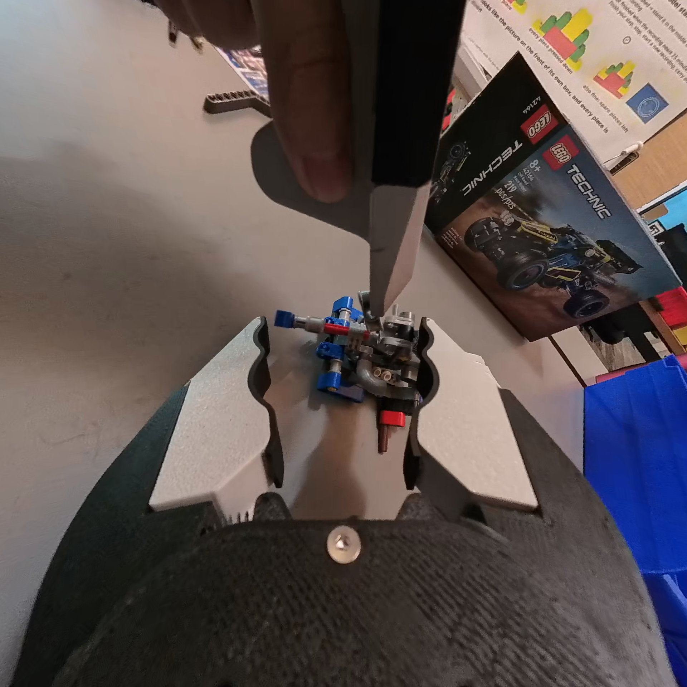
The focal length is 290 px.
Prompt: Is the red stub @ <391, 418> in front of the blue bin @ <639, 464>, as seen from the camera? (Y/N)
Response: Y.

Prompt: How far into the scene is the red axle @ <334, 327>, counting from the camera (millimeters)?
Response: About 145 mm.

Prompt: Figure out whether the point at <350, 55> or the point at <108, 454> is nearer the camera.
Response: The point at <350, 55>.

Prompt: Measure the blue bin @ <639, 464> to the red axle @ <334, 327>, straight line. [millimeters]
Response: About 349 mm.

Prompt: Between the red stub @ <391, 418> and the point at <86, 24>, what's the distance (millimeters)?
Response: About 301 mm.

